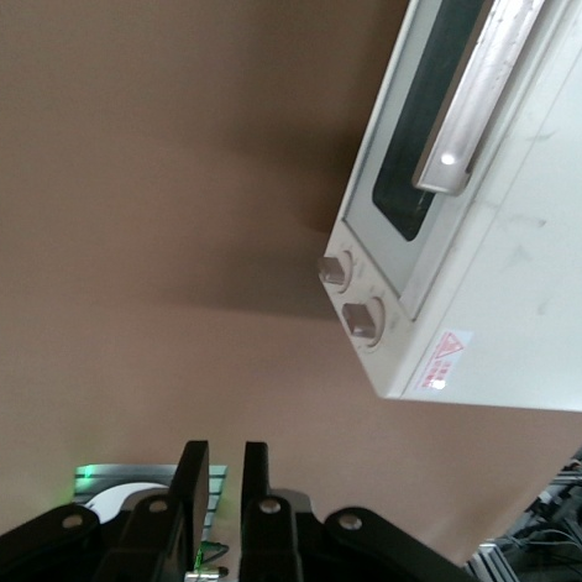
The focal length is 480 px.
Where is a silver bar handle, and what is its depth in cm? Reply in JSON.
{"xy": [482, 74], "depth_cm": 22.9}
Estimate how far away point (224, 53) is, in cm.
37.6
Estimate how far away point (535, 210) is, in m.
0.257
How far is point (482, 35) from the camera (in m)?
0.220
